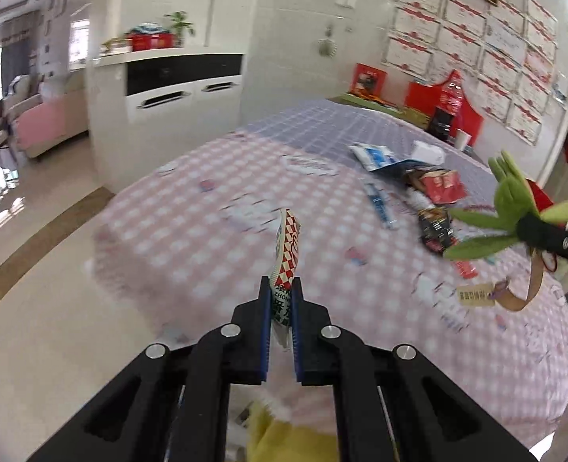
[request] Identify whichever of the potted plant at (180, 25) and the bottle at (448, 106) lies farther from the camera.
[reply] The potted plant.
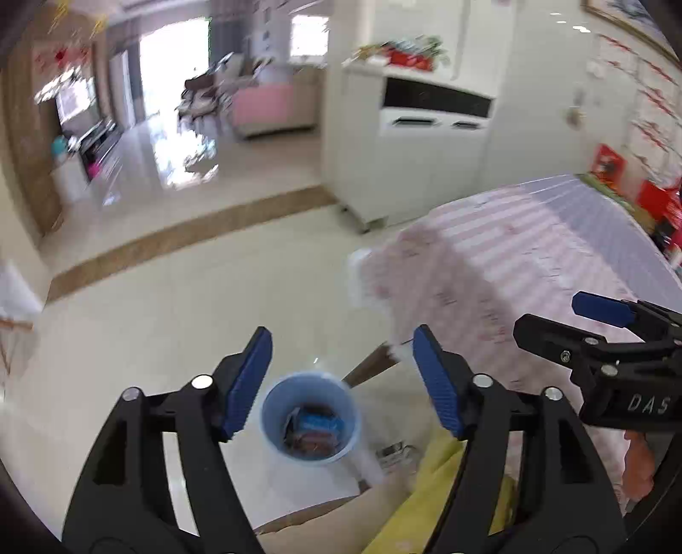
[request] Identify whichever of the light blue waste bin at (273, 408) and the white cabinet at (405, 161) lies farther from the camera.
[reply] The white cabinet.
